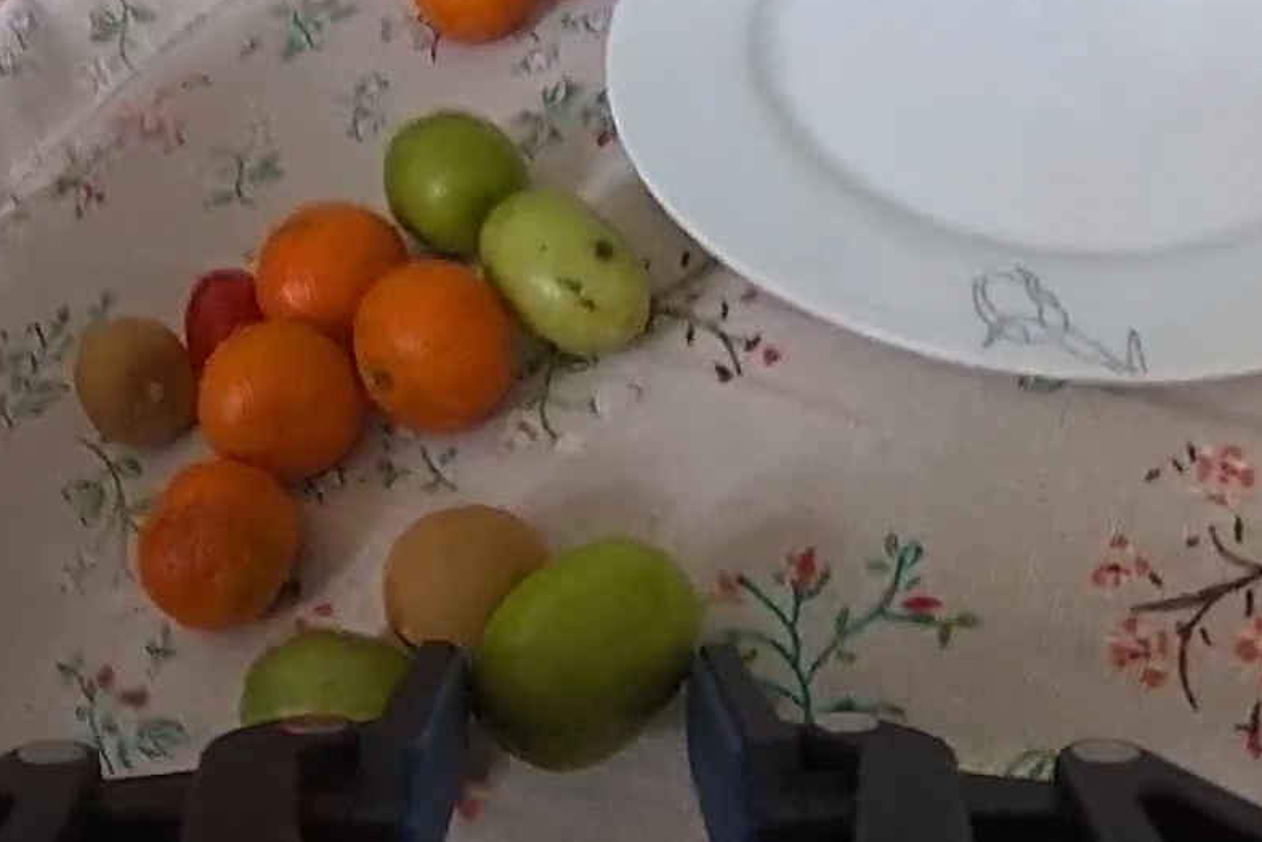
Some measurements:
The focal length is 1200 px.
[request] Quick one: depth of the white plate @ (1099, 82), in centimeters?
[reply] Looks like 22.7 centimeters.
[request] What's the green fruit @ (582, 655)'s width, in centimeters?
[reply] I'd estimate 3.1 centimeters.
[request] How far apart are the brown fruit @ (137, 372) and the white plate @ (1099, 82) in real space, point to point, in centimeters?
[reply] Somewhere around 21.0 centimeters.
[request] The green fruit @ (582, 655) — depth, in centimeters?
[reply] Approximately 13.9 centimeters.
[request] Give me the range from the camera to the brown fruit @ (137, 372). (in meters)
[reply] Looks like 0.237 meters.
